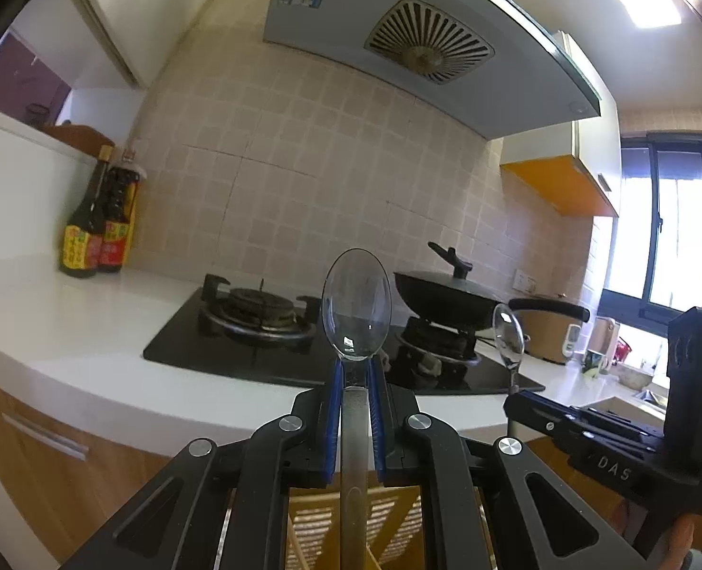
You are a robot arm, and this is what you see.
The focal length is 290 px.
Q1. Could you work out the distance between the spot at pixel x=563, y=273 and the spot at pixel x=194, y=187, in centimetres? Answer in JSON.
A1. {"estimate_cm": 154.6}

Q2. Straight-line distance, the spot at pixel x=455, y=209 to the spot at pixel x=232, y=86, in centimetres? Answer in JSON.
A2. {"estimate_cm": 83.4}

Q3. how far away is the spot at pixel x=415, y=93 from the camera in this shot
Give it in centimetres. Answer in JSON.
A3. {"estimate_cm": 82.6}

Q4. distance from camera to the spot at pixel x=563, y=273, in centimetres? Answer in JSON.
A4. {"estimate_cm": 115.3}

Q5. please estimate depth for the spot at pixel x=194, y=187
Give it in centimetres. Answer in JSON.
A5. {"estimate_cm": 68.0}

Q6. Camera distance of the spot at pixel x=232, y=86, in centimetres? Answer in JSON.
A6. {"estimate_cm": 65.3}

